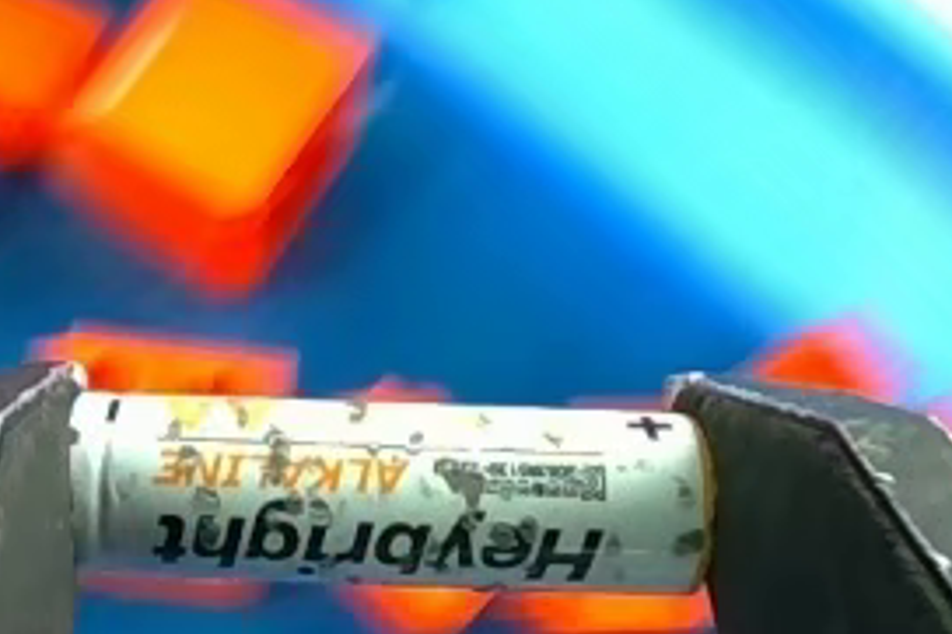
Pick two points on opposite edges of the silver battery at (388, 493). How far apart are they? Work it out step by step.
Physical span ≈ 1.3 cm
Endpoints: (385, 582), (392, 404)
Apparent span = √((392 - 385)² + (582 - 404)²) = 178 px
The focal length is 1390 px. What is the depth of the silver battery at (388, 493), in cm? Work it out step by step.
Distance = focal length × physical span / apparent span = 1390 × 1.3 / 178 = 10.2 cm
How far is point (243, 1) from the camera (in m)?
0.186
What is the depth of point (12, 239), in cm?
19.5
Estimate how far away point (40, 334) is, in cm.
19.1
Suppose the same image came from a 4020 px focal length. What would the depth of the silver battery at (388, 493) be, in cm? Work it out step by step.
Distance = focal length × physical span / apparent span = 4020 × 1.3 / 178 = 29.4 cm
